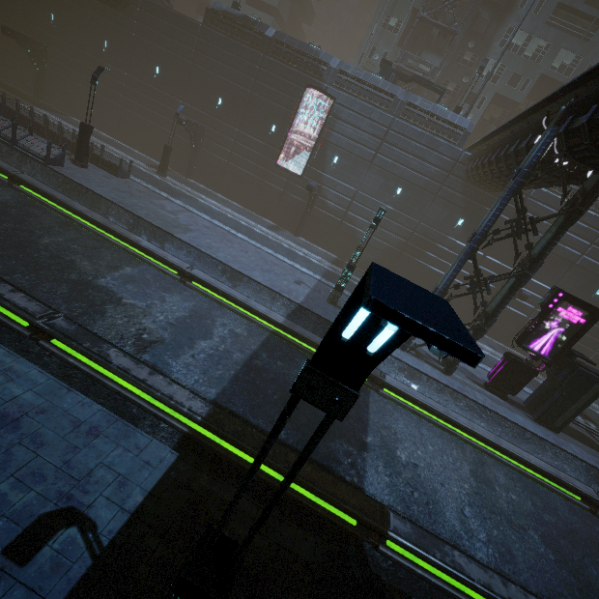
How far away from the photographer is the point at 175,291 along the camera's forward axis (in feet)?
44.3

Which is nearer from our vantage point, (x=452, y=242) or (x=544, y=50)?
(x=452, y=242)

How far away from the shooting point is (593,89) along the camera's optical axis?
10.3m

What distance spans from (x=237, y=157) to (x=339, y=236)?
11868mm

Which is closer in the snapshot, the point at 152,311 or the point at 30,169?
the point at 152,311

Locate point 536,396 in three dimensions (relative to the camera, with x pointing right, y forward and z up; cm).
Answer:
(1261, 1649, -518)

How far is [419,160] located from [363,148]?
15.2 ft

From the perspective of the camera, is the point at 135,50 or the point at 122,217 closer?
the point at 122,217

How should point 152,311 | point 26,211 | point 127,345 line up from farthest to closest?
point 26,211 > point 152,311 > point 127,345

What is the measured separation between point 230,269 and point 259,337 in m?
4.46

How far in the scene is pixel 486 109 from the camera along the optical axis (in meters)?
35.8

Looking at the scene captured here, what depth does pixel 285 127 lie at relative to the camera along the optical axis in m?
27.0

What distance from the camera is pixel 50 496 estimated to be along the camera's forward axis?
4.72m

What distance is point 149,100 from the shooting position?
29000mm

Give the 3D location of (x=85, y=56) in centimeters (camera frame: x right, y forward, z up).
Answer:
(-2020, 2925, 2289)

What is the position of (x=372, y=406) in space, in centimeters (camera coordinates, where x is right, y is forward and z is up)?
(295, 1254, -435)

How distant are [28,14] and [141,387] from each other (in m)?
42.8

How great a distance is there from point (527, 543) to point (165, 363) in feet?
41.8

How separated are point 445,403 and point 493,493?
4041mm

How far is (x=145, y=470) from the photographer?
5.62 metres

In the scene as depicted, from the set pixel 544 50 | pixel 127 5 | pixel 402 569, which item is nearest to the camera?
pixel 402 569

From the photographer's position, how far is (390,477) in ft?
31.6

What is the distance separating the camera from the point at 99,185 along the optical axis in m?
17.4
